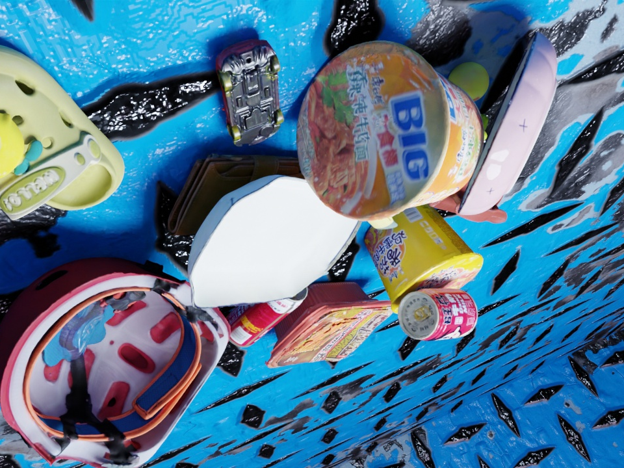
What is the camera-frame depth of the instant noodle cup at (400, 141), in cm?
54.3
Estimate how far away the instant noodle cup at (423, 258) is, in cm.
82.1
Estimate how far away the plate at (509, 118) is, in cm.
60.5
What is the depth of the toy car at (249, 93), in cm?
49.6
